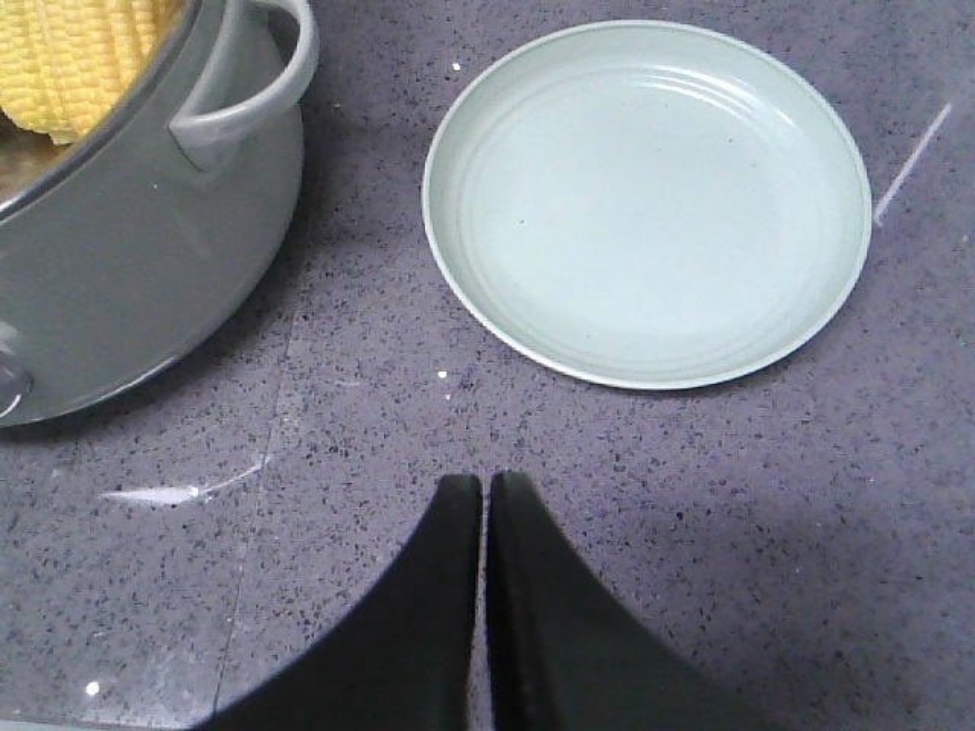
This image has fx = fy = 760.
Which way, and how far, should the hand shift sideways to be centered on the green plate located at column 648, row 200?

Right by 3.1 inches

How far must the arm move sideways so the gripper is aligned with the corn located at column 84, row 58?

Left by 5.4 inches

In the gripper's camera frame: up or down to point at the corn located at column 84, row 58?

Up

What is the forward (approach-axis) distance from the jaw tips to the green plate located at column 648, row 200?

About 10.0 inches

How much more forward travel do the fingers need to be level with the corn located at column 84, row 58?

About 7.3 inches

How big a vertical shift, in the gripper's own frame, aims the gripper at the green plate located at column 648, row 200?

Up by 0.2 inches

